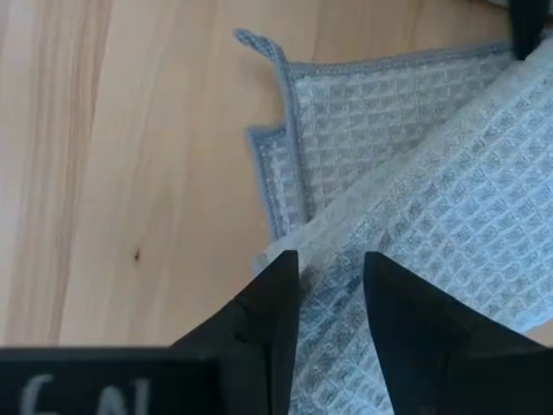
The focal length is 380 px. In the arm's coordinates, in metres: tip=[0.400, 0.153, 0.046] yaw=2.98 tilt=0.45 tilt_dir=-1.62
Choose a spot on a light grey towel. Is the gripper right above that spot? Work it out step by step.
Light grey towel: pixel (520, 209)
Where the gripper would land: (339, 269)
Gap right in the picture ≈ 0.065 m
Gap up in the picture ≈ 0.020 m
Picture right, in the arm's axes = (cos(yaw), sin(yaw)) = (cos(2.98), sin(2.98)) = (-0.987, 0.161)
Picture up, in the arm's axes = (-sin(yaw), cos(yaw)) = (-0.161, -0.987)
Move = gap right × picture right + gap up × picture up = 0.065 × (-0.987, 0.161) + 0.020 × (-0.161, -0.987) = (-0.067, -0.009) m
Goal = tip + move = (0.400, 0.153) + (-0.067, -0.009) = (0.333, 0.144) m
Distance to move = √((-0.067)² + (-0.009)²) = 0.068 m
Lined up (within 0.02 m)? 0.068 ≥ 0.02, so no
